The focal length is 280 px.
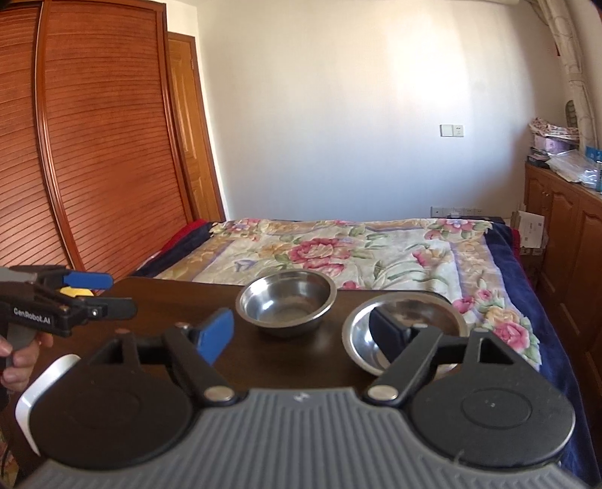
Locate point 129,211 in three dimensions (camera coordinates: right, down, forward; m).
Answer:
(-0.755, -0.156, 1.042)

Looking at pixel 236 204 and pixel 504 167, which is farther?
pixel 236 204

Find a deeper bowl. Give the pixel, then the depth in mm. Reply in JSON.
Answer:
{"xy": [287, 302], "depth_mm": 405}

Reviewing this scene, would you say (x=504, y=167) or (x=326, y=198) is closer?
(x=504, y=167)

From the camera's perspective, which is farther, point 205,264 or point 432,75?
point 432,75

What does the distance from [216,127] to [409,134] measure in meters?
1.592

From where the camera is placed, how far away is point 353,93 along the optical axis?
174.2cm

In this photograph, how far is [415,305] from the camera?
0.987ft

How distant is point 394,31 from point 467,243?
5.074 feet

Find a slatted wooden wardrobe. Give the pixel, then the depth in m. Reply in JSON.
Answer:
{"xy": [75, 150], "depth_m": 0.747}

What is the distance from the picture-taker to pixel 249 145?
218.8cm

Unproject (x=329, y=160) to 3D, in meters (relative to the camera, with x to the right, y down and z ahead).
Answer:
(0.192, -0.652, 2.016)

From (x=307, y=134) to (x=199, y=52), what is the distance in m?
1.331

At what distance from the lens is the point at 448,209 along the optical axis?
6.056 ft

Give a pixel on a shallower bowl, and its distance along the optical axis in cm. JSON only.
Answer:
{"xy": [432, 312], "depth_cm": 28.7}

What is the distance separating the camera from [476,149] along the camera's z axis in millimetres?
1597

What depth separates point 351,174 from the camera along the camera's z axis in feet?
6.581

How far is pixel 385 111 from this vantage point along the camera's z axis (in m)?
1.727

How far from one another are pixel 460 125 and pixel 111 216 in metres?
2.102

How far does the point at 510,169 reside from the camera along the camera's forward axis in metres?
1.540
